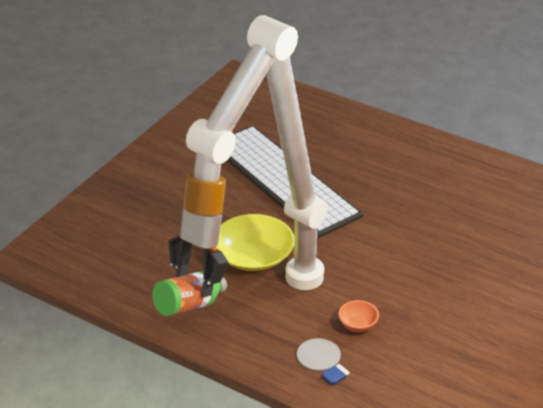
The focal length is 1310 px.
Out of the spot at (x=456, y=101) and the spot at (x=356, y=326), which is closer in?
the spot at (x=356, y=326)
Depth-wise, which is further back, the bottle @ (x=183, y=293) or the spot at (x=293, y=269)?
the spot at (x=293, y=269)
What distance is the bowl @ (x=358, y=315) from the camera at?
2.74m
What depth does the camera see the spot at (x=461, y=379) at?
2.61m
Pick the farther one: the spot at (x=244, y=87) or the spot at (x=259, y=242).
the spot at (x=259, y=242)
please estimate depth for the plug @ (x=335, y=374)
2.60m
